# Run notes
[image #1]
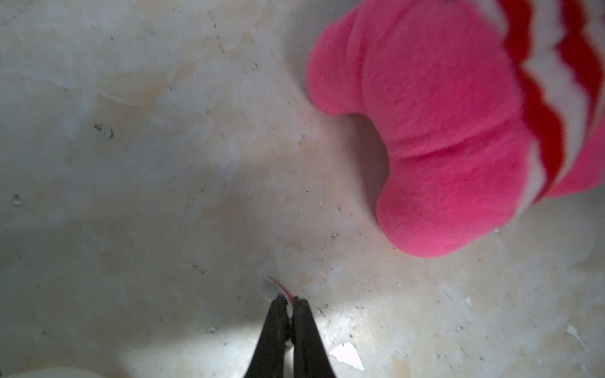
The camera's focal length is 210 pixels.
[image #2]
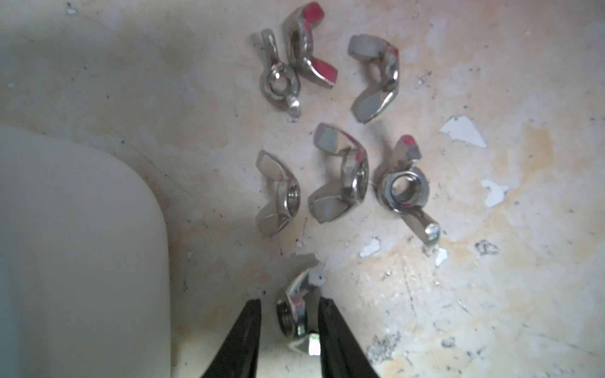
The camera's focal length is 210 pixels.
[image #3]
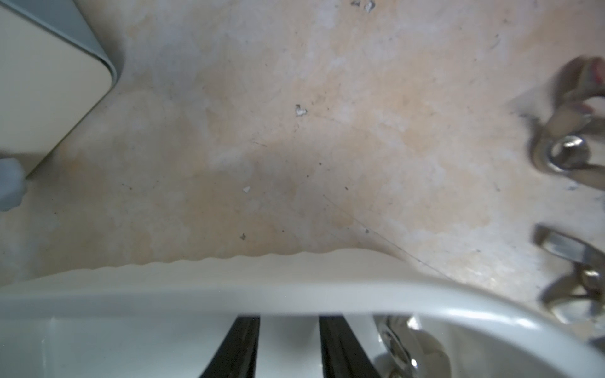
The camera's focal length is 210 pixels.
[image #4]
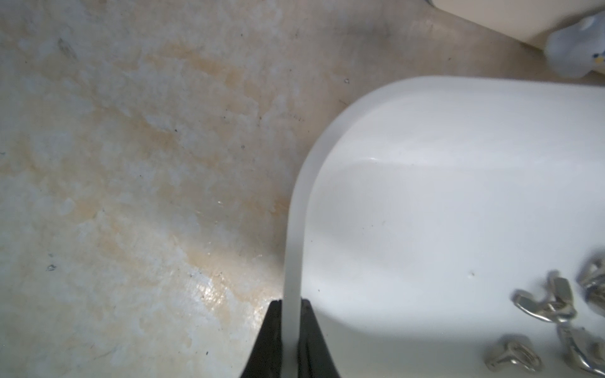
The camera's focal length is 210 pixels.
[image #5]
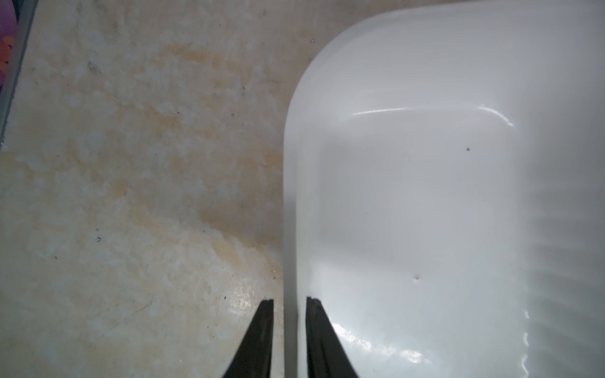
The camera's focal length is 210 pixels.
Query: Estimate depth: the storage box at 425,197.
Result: 13.4 cm
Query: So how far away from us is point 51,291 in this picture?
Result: 16.7 cm
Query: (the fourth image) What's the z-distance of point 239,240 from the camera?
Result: 13.4 cm
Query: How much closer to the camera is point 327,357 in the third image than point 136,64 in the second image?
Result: 2.1 cm
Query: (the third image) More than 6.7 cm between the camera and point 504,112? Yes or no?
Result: Yes
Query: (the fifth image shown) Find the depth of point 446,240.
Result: 13.2 cm
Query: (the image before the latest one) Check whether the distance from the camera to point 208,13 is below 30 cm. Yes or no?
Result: Yes
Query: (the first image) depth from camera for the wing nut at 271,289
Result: 11.4 cm
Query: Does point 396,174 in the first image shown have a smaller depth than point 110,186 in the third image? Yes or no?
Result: Yes
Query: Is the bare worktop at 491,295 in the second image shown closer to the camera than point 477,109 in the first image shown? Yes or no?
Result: No
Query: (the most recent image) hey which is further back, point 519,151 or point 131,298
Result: Point 131,298
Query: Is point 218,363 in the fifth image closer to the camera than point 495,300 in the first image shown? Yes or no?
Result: No
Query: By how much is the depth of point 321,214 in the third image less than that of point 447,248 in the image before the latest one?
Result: 3.1 cm
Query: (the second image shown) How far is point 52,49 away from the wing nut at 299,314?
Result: 16.3 cm
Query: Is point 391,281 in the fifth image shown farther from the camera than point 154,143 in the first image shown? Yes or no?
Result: Yes
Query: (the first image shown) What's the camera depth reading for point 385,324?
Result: 11.8 cm
